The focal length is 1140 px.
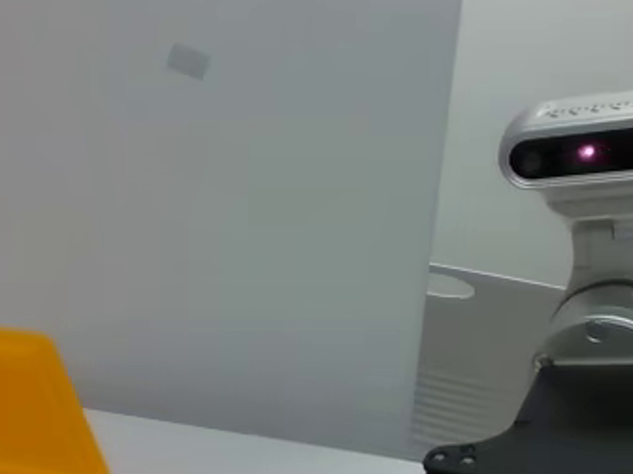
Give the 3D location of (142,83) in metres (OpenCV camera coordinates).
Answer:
(-0.133, -0.118, 0.872)

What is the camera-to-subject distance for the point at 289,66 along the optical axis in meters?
0.88

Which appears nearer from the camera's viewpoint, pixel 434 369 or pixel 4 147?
pixel 4 147

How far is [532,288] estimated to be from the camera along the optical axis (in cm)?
175.5

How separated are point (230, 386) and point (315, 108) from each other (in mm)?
229

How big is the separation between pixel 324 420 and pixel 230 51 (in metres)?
0.30

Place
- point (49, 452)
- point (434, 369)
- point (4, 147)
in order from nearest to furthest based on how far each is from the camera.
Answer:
point (49, 452) → point (4, 147) → point (434, 369)

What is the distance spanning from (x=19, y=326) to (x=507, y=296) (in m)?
1.04

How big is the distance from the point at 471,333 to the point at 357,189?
97.9 centimetres

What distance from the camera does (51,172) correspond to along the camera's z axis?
2.870 feet

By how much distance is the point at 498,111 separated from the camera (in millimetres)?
2177

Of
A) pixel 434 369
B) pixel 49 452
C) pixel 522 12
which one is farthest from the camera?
pixel 522 12

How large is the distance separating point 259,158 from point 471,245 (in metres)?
1.33

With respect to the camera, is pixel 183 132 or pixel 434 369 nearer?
pixel 183 132

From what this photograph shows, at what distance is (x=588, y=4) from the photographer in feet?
7.16

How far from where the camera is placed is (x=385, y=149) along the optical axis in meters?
0.89

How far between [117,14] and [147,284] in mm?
210

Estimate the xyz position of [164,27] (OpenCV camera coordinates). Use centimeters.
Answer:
(-11.5, -16.0, 86.8)

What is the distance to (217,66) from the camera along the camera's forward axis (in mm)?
874

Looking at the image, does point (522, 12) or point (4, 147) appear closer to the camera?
point (4, 147)

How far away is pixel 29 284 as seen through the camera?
0.88m

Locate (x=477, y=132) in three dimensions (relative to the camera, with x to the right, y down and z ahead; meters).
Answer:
(0.299, -0.196, 2.171)

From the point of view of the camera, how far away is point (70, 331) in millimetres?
891
